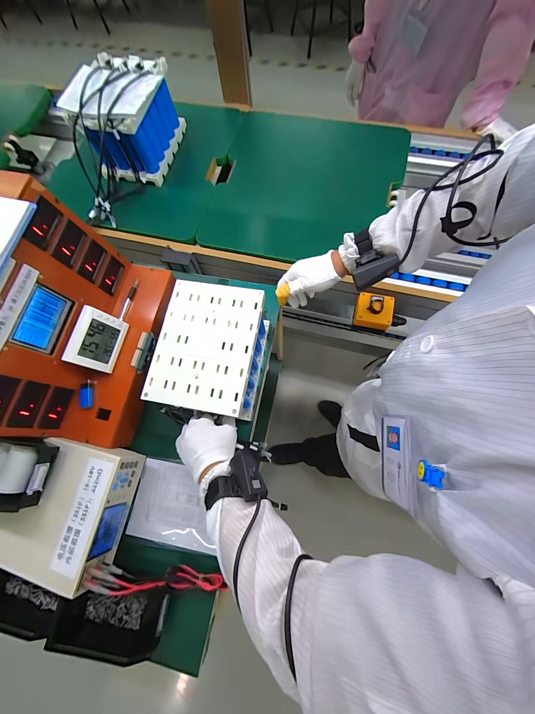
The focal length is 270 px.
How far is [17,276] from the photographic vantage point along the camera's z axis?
1.385 ft

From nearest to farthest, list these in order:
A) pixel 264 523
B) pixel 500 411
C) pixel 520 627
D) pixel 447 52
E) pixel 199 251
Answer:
pixel 520 627 → pixel 500 411 → pixel 264 523 → pixel 199 251 → pixel 447 52

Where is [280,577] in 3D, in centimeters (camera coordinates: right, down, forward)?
(1.3, 21.8, 26.6)

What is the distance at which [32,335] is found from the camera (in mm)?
461

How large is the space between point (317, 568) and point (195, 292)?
456 mm

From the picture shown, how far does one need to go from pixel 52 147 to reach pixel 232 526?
6.190 feet

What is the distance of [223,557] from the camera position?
321mm

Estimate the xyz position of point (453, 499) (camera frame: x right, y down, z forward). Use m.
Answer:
(0.140, 0.107, 0.201)

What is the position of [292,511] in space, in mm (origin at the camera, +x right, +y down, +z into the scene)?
(112, 683, 1183)

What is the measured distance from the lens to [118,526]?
0.502 m

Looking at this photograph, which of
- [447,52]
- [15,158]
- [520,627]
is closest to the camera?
[520,627]

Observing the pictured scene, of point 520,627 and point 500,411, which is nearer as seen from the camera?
point 520,627

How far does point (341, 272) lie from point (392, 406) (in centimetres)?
24.7

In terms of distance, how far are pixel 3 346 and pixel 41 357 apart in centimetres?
6.0

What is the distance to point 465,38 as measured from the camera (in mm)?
765

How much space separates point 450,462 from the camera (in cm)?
21.7

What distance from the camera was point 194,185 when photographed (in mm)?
771

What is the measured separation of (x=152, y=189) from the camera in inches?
29.55

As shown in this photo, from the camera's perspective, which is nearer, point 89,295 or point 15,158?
point 89,295

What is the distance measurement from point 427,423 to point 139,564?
23.78 inches

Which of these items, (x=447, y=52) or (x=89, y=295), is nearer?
(x=89, y=295)

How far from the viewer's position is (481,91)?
0.722 m

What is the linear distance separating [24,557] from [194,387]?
409 millimetres
